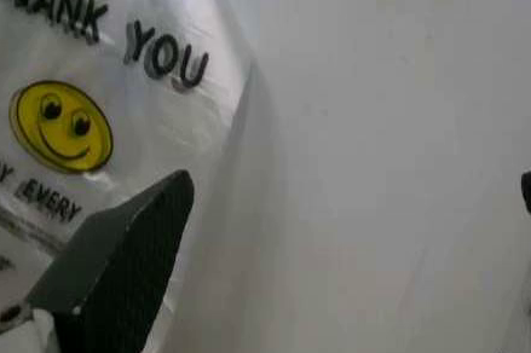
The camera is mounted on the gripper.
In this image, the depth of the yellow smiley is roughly 38.5cm.
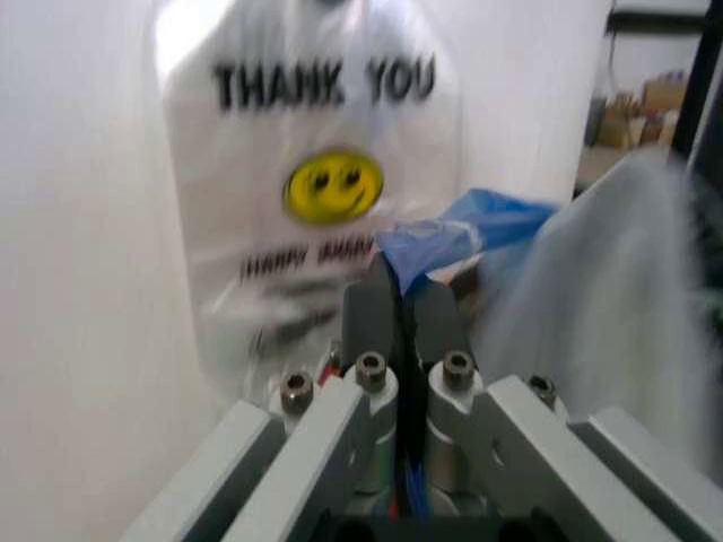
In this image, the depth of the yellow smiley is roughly 41.6cm.
